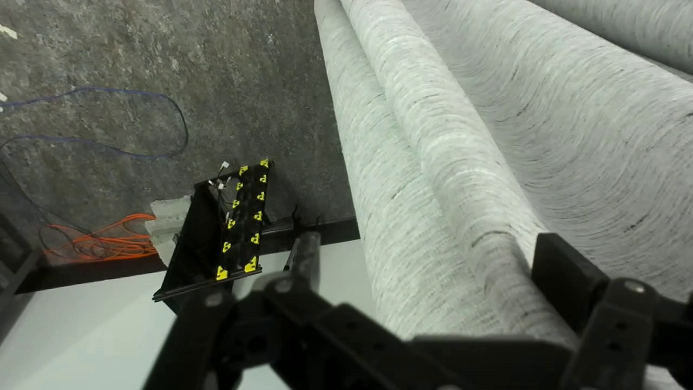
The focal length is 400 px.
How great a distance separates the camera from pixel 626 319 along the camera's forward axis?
0.306 feet

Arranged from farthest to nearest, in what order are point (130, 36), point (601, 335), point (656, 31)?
1. point (130, 36)
2. point (656, 31)
3. point (601, 335)

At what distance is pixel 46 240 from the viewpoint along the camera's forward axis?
6.242 ft

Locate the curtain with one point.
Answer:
(584, 141)

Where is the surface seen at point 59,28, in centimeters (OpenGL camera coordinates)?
(-98.5, 57.2, -136.4)

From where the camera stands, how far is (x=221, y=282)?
1298 millimetres

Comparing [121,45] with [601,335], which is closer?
[601,335]

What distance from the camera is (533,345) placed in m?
0.094

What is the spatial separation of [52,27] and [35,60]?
0.154m

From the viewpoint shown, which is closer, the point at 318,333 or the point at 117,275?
the point at 318,333

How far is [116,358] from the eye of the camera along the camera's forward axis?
1557 mm

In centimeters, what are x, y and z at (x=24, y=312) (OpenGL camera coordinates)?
(-147.6, -53.6, -182.0)

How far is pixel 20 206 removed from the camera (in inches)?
69.86

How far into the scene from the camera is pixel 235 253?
4.383 feet

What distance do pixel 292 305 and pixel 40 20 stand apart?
5.653ft

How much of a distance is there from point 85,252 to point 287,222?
40.08 inches

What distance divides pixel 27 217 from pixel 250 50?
131.9cm

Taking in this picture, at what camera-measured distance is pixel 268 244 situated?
76.45 inches
